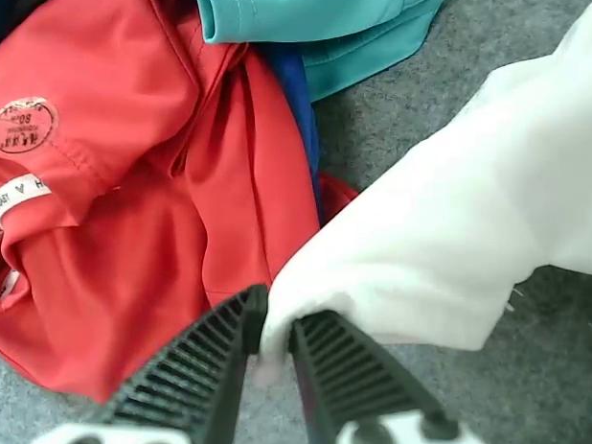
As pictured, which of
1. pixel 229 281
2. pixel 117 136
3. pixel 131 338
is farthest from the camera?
pixel 131 338

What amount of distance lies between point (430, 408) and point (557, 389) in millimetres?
161

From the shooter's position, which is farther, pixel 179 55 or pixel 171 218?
pixel 171 218

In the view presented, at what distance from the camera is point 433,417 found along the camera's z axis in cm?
7.8

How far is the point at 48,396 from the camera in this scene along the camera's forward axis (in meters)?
0.271

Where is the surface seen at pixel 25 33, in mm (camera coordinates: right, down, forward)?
(-115, -80, 183)

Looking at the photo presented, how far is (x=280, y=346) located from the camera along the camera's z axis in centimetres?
12.1

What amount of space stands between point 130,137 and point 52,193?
0.037 meters

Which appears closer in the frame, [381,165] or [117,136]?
[117,136]

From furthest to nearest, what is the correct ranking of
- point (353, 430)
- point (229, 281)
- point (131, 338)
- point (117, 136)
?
point (131, 338) > point (229, 281) > point (117, 136) > point (353, 430)

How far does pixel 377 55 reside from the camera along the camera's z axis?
239 millimetres

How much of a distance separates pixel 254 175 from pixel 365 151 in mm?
78

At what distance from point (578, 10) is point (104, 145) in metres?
0.241

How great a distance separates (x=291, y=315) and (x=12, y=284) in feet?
0.653

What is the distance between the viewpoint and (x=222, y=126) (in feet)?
0.641

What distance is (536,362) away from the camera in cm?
20.5

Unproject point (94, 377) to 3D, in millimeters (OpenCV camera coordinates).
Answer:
(-105, 81, 226)

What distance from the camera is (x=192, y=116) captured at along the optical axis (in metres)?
0.189

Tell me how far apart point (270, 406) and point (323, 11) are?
0.649 ft

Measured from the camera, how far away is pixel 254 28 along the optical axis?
0.580 feet

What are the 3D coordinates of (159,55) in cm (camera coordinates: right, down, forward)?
(-5.5, -6.7, 17.6)

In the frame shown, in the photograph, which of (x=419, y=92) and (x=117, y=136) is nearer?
(x=117, y=136)

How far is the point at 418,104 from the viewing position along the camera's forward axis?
23.7 centimetres
